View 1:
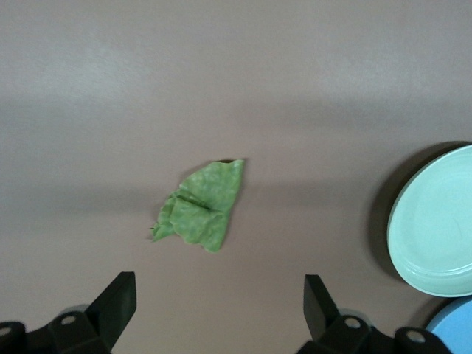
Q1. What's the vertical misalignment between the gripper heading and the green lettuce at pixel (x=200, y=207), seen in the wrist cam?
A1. Up: 18 mm.

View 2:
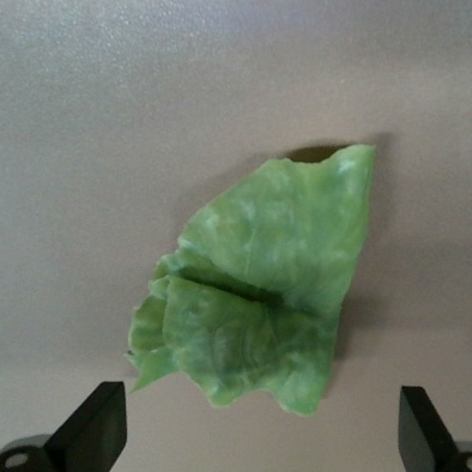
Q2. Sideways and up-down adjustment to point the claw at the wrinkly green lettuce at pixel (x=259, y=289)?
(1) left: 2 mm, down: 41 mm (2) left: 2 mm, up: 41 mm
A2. 2

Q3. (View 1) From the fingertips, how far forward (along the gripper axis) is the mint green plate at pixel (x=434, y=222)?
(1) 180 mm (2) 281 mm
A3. 1

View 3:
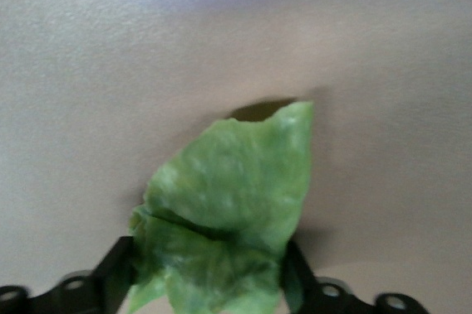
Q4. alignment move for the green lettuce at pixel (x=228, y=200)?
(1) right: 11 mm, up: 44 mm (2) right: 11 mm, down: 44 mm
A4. 1

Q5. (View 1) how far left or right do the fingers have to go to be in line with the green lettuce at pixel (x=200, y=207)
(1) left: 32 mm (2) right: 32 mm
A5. 1

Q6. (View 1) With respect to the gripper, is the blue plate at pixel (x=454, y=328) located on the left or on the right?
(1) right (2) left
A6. 1

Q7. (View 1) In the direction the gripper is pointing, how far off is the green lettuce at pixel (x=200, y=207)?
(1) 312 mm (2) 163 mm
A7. 2

